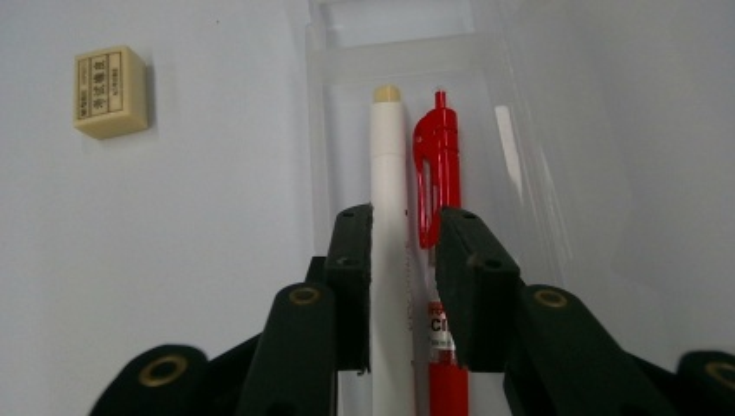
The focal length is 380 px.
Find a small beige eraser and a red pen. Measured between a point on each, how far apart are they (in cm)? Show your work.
Small beige eraser: pixel (111, 108), depth ≈ 14.2 cm
Red pen: pixel (435, 132), depth ≈ 13.1 cm
Offset across the image ≈ 12.2 cm
Depth offset = 14.2 - 13.1 = 1.1 cm
Total distance = √(offset across the image² + depth offset²) = √(12.2² + 1.1²) = 12.2 cm
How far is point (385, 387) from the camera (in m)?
0.113
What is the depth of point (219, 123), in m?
0.151
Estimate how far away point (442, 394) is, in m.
0.109
